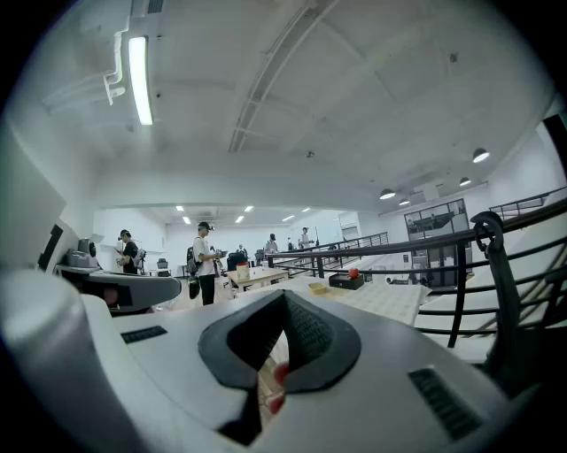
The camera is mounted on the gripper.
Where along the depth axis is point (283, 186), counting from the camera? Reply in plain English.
Seen from the camera, point (283, 186) lies at a depth of 343 cm.

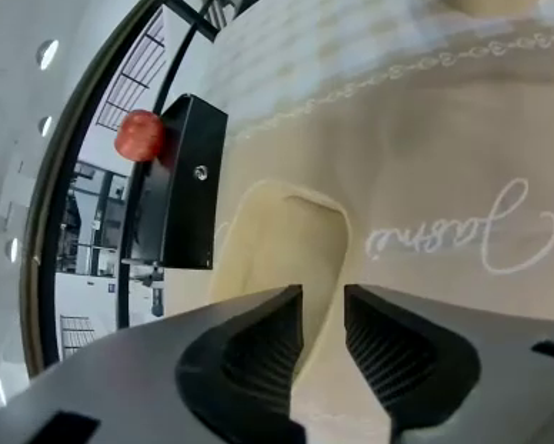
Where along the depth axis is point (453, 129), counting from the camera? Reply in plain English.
Seen from the camera, point (453, 129) lies at a depth of 12 cm.

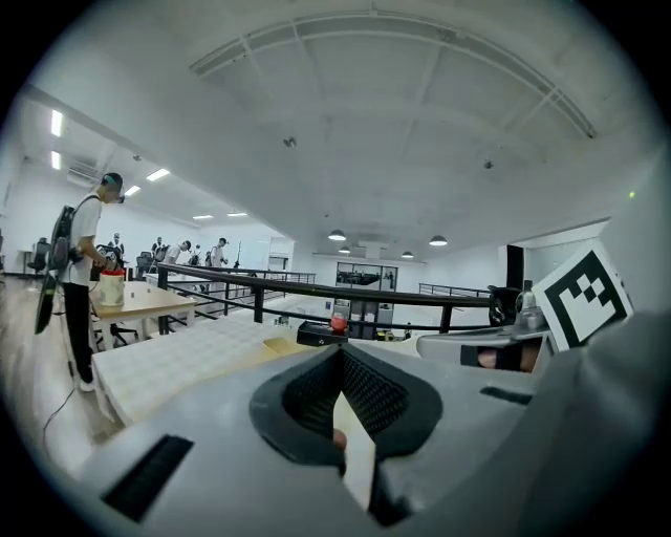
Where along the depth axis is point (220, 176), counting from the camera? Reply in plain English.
Seen from the camera, point (220, 176) lies at a depth of 198 cm.

